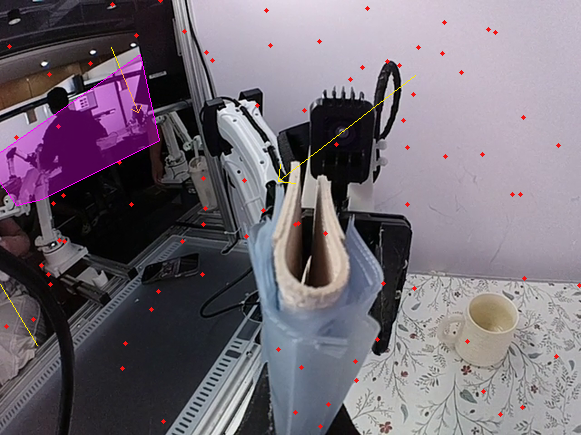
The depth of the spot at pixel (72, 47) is 3.20 metres.
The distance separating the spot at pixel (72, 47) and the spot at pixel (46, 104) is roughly 1.52 metres.
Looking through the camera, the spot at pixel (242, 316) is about 0.59 metres away.
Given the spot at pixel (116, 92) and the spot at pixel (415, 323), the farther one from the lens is the spot at pixel (116, 92).
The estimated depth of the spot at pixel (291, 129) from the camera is 0.26 metres.
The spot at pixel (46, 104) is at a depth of 2.45 metres.
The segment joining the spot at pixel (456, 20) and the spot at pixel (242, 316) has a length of 0.69 metres.
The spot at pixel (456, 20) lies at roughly 0.41 metres from the camera.
